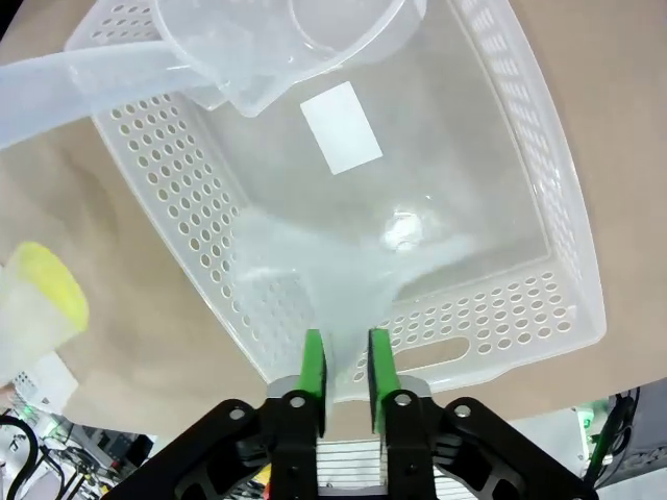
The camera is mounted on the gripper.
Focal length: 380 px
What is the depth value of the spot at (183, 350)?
The camera is 38.9 cm from the spot at (183, 350).
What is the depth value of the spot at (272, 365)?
The camera is 24.7 cm from the spot at (272, 365).
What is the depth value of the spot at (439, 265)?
The camera is 26.0 cm from the spot at (439, 265).
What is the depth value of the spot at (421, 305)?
The camera is 27.2 cm from the spot at (421, 305).
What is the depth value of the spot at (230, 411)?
The camera is 9.8 cm from the spot at (230, 411).
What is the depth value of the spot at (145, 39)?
The camera is 20.5 cm from the spot at (145, 39).
